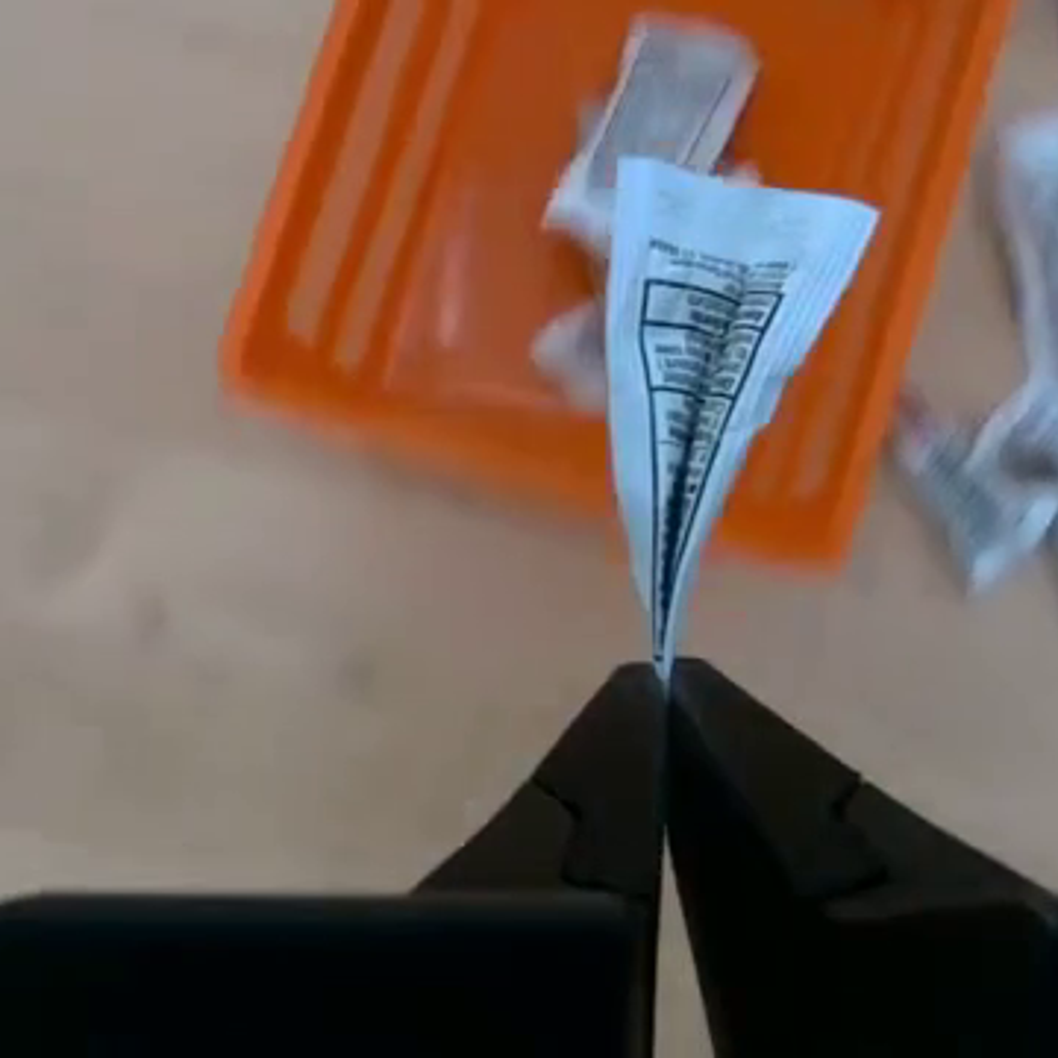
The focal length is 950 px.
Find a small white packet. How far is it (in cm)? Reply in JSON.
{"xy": [686, 83], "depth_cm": 20.4}
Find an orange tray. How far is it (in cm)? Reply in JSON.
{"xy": [412, 277], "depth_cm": 21.4}
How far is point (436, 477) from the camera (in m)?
0.22
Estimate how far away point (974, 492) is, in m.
0.21
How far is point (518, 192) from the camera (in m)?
0.22
